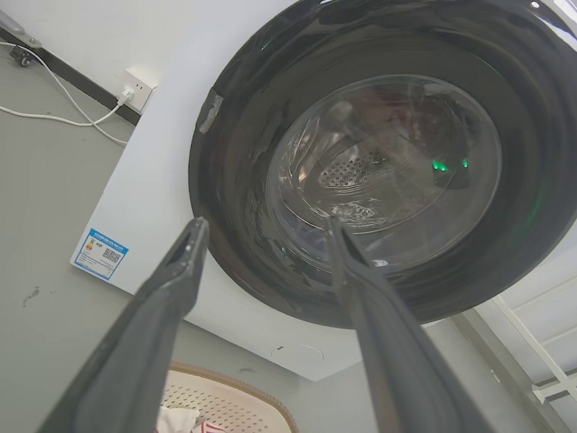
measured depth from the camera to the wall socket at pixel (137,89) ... 35.7 in
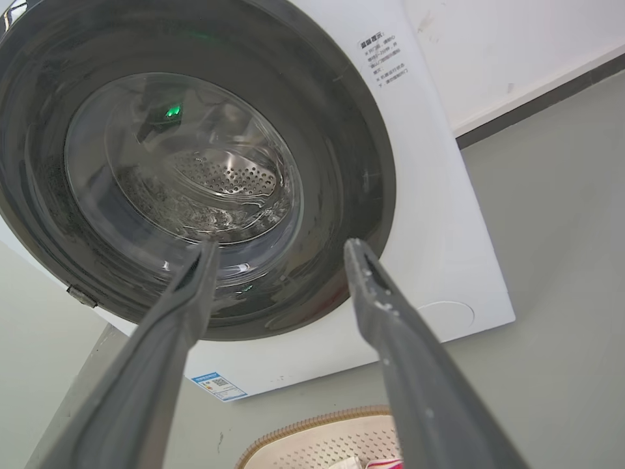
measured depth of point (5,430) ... 37.2 in
